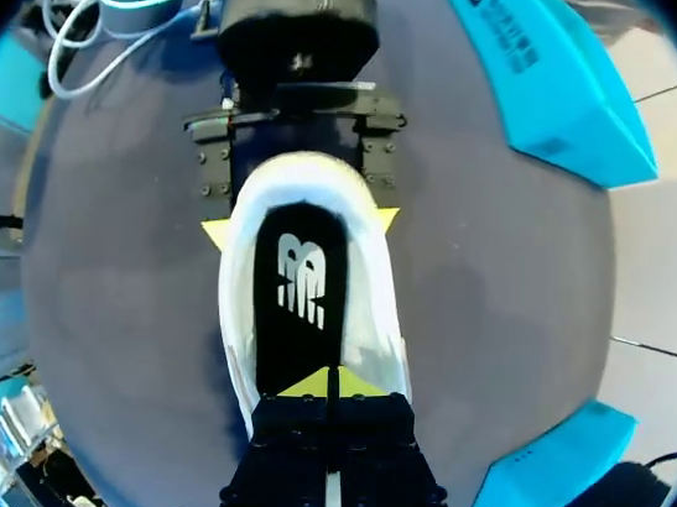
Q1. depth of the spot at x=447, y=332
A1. 216 mm.

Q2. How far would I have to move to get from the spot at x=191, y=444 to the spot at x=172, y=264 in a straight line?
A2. 183 mm.

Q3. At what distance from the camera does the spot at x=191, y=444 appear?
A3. 177 mm.

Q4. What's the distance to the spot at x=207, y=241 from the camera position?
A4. 191 mm.

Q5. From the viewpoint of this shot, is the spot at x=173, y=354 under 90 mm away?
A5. No.

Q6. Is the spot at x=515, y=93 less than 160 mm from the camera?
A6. No.

